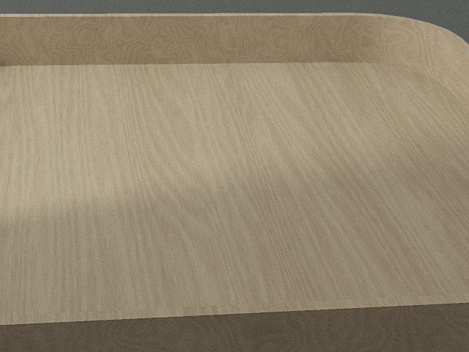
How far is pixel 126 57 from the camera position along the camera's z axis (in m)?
0.571

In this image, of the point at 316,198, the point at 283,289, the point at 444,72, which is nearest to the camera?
the point at 283,289

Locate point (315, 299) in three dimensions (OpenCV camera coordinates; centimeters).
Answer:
(2.7, 4.1, 36.5)

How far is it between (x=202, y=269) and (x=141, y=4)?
13.38 inches

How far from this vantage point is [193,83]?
0.551 meters

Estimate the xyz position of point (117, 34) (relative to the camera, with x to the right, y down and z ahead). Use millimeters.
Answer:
(-61, -74, 565)

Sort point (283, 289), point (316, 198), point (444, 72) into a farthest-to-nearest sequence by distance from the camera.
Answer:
point (444, 72) > point (316, 198) > point (283, 289)

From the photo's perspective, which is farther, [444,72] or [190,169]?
[444,72]

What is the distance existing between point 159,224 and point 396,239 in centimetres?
8.9

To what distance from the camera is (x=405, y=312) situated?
12.40 inches

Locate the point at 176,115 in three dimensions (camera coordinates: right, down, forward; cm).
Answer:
(-2.7, -2.8, 51.0)

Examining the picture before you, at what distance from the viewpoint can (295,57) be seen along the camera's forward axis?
0.586 m

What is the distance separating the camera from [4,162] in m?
0.454

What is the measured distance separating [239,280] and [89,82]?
0.670ft

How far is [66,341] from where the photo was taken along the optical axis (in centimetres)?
30.1

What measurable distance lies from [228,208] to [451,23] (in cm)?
30.9

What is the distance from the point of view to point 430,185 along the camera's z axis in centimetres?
45.1

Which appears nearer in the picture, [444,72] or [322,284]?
[322,284]

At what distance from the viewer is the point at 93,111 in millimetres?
510

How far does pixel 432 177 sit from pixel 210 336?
18.1cm

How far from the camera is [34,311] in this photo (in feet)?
1.152

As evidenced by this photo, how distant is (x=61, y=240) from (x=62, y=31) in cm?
19.3

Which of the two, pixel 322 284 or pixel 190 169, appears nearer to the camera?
pixel 322 284
